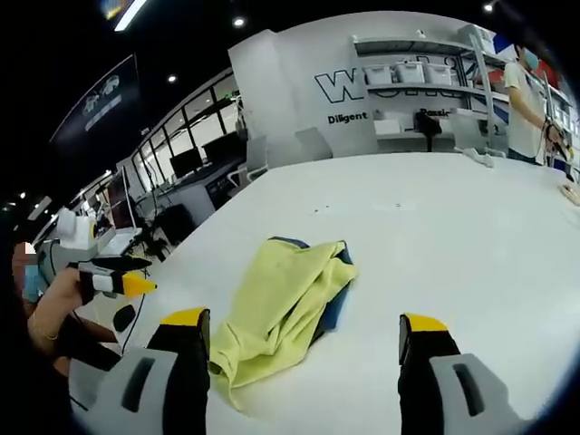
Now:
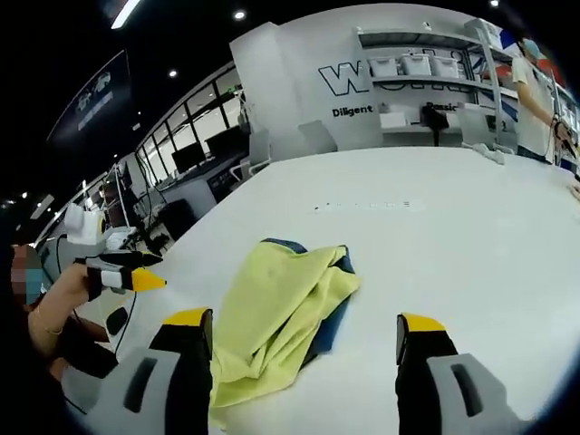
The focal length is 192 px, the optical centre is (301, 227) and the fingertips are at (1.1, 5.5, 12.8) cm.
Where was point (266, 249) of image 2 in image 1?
[274, 246]
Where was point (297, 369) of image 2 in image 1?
[307, 345]
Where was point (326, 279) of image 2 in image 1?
[329, 269]
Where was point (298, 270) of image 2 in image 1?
[303, 262]
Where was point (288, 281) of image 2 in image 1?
[295, 271]
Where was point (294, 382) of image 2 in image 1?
[304, 358]
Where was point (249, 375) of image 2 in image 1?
[265, 352]
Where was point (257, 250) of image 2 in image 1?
[265, 247]
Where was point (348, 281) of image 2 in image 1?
[348, 271]
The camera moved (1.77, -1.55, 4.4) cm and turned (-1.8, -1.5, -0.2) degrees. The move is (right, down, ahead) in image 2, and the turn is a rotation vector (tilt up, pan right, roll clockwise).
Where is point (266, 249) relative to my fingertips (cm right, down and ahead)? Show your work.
Match in image 1: (274, 246)
Lens distortion: small
Corrected for the turn = (274, 246) rotated by (1.8, 1.5, 0.2) degrees = (279, 240)
Parallax in x = 279 - 266 = 13 px
Pixels from centre = 279 - 301 = -22 px
Depth = (focal length * move right - pixels from centre * move ahead) / parallax = (192 * 1.77 - (-22) * 4.4) / 13 = (339.84 - (-96.8)) / 13 = 436.64 / 13 = 33.6 cm
Right of the camera = (x - centre x) * depth / focal length = (266 - 301) * 33.6 / 192 = -6.1 cm
Down from the camera = (y - centre y) * depth / focal length = (249 - 227) * 33.6 / 192 = 3.9 cm
Offset = (right, down, depth) - fingertips = (-6.1, 3.9, 33.6) - (1.1, 5.5, 12.8) = (-7.2, -1.6, 20.8) cm
Would closing now pinch that exact spot? no
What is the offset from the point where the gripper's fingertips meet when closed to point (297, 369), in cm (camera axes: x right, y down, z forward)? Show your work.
Match in image 1: (307, 345)
Lens distortion: too large to triangulate
Depth ≈ 17.9 cm
Right of the camera ≈ -0.4 cm
Down from the camera ≈ 16.6 cm
Offset = (right, down, depth) - fingertips = (-0.4, 16.6, 17.9) - (1.1, 5.5, 12.8) = (-1.5, 11.1, 5.1) cm
Would closing now pinch that exact spot? no
